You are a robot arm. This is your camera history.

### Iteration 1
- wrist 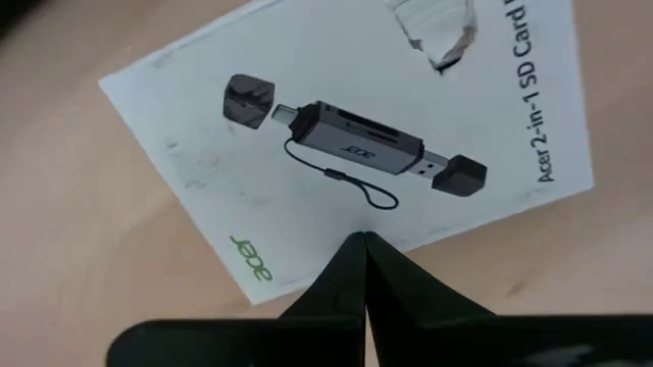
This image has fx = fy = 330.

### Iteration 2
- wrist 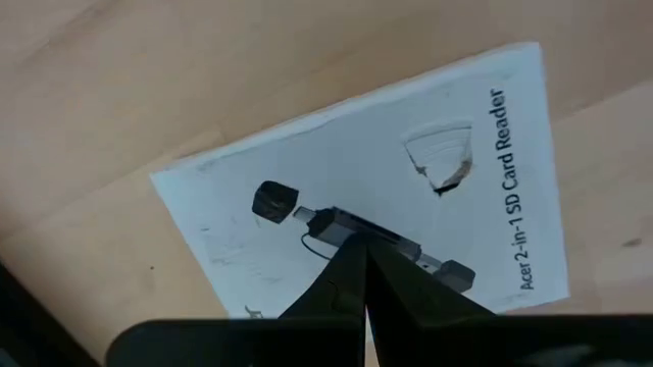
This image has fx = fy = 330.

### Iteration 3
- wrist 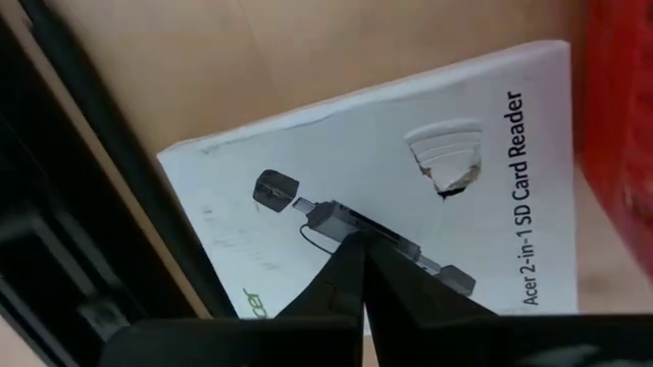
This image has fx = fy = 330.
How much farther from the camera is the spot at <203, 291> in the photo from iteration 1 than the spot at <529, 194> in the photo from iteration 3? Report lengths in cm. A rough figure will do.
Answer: 2 cm
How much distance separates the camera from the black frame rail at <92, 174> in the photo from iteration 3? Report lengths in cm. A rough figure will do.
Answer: 12 cm
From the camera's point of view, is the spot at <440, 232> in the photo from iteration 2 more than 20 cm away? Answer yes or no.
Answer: No
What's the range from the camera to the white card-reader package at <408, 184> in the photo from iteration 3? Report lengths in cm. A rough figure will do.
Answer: 10 cm
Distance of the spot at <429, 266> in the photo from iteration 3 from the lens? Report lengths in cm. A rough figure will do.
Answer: 11 cm
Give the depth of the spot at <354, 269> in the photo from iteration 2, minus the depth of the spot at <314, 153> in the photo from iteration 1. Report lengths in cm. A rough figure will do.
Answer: -2 cm
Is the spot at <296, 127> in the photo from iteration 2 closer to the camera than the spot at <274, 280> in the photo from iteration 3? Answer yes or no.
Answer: Yes
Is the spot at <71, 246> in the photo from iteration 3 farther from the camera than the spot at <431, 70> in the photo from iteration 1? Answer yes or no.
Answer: Yes
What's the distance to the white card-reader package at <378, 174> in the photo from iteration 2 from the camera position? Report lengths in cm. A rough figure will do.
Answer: 10 cm
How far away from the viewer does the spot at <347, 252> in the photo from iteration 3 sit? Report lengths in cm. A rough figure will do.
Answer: 9 cm
